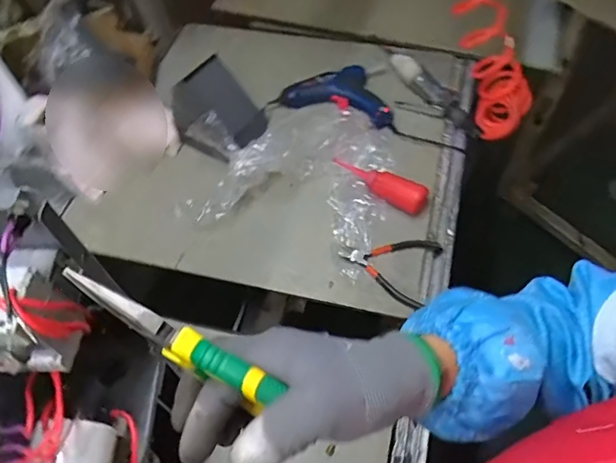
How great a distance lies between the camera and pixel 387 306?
28.70 inches

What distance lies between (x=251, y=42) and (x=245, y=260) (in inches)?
25.60

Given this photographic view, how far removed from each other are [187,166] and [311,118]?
257 mm

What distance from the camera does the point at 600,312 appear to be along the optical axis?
331mm

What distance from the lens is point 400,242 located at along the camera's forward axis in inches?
31.12

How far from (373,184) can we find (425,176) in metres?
0.113

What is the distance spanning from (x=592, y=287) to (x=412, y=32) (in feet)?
4.212

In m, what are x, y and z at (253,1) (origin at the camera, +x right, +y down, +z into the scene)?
(-0.193, -0.817, 1.758)

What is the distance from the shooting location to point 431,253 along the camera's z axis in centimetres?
78.2

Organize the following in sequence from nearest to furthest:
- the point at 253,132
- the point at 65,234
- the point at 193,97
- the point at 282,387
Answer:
the point at 282,387 < the point at 65,234 < the point at 193,97 < the point at 253,132

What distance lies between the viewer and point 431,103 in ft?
3.177

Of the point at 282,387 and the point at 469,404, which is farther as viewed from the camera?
the point at 469,404

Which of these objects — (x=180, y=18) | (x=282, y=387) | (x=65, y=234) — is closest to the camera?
(x=282, y=387)

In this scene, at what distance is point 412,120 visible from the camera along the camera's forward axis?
3.106ft

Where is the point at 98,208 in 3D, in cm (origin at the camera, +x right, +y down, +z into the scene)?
(-33.6, -3.7, 79.5)

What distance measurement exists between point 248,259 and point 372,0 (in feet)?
3.608

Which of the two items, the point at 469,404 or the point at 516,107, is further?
the point at 516,107

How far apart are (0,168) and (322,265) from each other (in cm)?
51.7

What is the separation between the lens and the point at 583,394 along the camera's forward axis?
33.9cm

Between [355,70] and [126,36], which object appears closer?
[355,70]

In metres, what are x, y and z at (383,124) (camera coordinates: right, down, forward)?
(0.144, -0.206, 0.947)

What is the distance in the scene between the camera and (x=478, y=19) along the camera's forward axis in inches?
37.21

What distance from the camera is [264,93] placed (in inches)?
47.67
